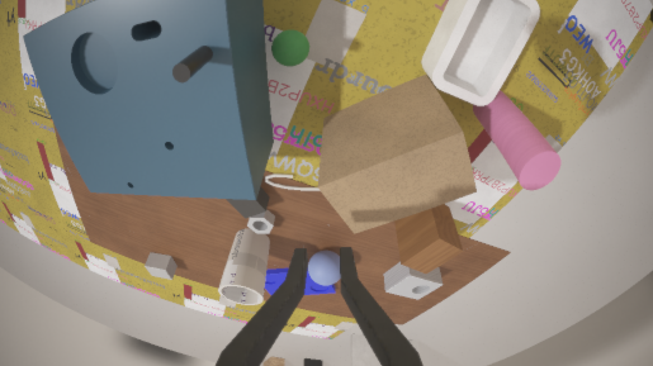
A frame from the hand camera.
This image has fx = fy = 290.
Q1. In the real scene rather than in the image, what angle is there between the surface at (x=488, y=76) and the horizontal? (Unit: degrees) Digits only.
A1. 89

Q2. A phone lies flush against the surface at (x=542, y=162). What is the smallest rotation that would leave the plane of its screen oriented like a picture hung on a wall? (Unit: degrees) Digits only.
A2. 90

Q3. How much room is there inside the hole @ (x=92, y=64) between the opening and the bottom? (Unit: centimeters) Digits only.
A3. 0.8

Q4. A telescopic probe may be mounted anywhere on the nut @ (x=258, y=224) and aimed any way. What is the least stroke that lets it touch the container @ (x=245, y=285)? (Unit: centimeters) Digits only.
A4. 1.1

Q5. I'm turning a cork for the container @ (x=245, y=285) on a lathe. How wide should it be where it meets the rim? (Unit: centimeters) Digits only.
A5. 4.3

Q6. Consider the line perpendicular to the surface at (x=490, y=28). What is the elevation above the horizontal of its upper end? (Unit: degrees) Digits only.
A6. 90

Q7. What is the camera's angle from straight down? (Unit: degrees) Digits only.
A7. 42

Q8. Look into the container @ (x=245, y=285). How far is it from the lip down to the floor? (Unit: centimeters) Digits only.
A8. 7.3

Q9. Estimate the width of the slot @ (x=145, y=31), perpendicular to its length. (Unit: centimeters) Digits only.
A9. 1.0

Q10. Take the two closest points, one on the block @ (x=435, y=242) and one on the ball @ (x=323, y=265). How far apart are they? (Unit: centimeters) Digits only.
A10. 7.8

